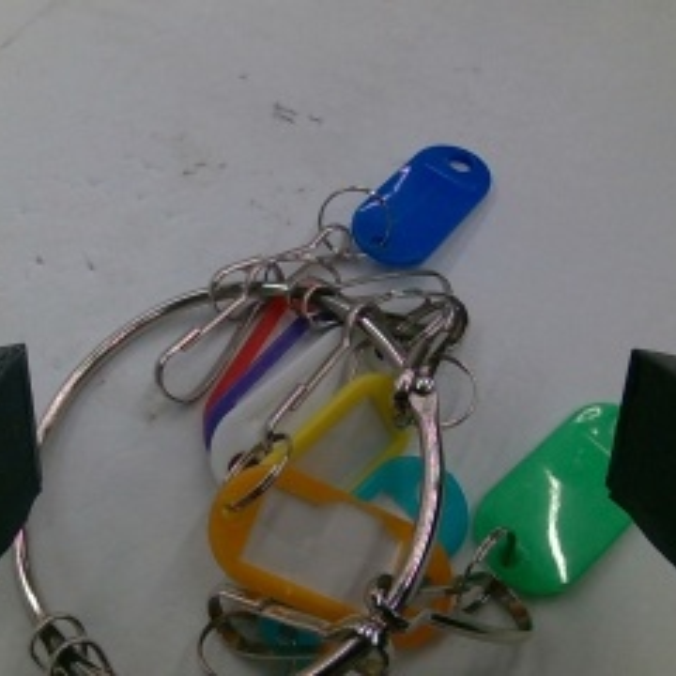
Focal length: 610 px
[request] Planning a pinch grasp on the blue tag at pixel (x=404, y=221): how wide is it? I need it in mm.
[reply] 21 mm
